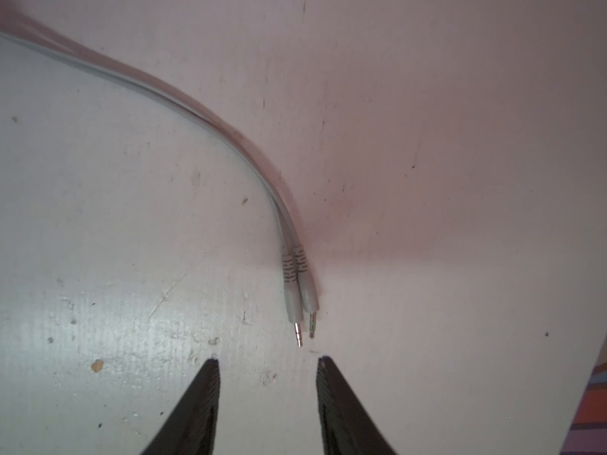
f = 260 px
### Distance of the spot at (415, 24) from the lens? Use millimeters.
130 mm

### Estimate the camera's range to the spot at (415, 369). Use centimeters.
17.0 cm

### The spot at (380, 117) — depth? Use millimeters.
135 mm

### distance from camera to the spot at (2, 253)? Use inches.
4.1 in

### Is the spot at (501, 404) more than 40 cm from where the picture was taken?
no

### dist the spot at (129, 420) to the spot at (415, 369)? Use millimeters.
173 mm

